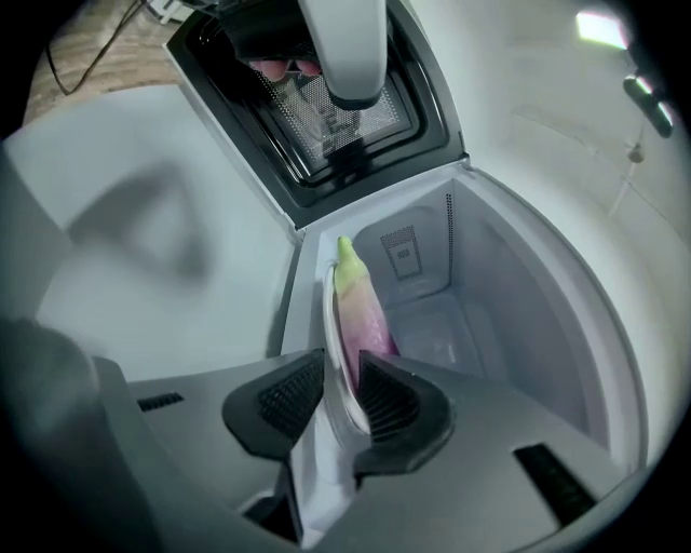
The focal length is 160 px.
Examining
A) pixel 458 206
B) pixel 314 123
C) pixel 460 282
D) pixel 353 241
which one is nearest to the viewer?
pixel 314 123

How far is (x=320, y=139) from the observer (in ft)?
0.518

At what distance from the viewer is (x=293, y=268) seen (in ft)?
0.700

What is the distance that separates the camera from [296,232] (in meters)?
0.230

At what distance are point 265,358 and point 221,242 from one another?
0.382 feet

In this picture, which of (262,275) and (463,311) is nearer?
(262,275)

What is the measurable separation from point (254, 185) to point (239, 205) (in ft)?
0.135

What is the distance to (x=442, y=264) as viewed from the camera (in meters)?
0.280

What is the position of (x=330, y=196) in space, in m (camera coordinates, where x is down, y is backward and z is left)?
(-0.093, -0.192, 0.015)

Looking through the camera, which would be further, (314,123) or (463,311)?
(463,311)

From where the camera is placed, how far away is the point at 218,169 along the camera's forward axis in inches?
5.46

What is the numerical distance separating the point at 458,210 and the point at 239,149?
0.911ft

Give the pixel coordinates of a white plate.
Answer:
[327,324]

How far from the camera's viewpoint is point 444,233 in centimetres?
22.0

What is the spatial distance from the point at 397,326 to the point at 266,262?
313 mm

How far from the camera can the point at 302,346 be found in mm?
126

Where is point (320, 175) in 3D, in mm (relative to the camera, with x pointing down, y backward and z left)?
(-118, -183, 29)

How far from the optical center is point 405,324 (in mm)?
351

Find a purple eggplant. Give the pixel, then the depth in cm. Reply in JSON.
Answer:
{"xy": [362, 312], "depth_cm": 12.6}
